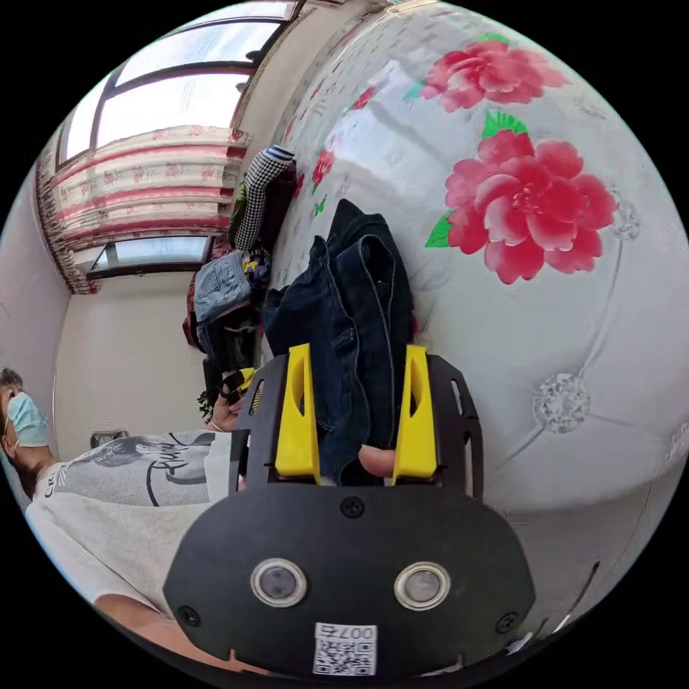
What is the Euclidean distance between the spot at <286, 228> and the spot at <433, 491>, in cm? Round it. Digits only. 80
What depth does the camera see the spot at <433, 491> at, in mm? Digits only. 46
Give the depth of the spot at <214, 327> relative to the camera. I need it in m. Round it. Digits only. 1.11
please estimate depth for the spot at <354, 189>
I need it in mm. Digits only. 276
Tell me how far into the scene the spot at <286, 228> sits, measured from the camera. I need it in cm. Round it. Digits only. 63
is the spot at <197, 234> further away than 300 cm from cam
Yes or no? no
